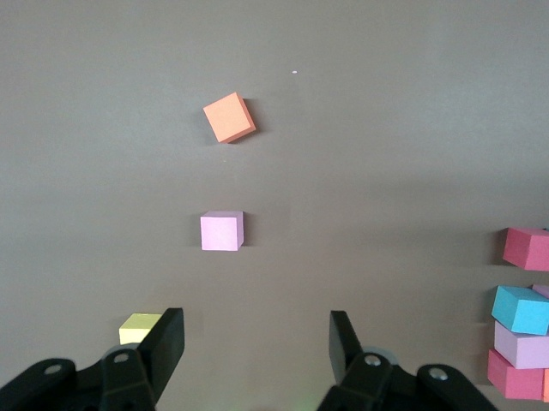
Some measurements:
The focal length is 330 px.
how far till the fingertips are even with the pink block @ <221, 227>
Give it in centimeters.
40.8 cm.
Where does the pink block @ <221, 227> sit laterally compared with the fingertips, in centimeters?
Left 8.5 cm.
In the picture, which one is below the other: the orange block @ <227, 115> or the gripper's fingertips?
The gripper's fingertips.
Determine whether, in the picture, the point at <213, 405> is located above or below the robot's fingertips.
Below.
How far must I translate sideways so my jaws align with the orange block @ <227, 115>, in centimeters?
Left 7.0 cm.
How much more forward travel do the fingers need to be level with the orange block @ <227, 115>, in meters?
0.386 m.
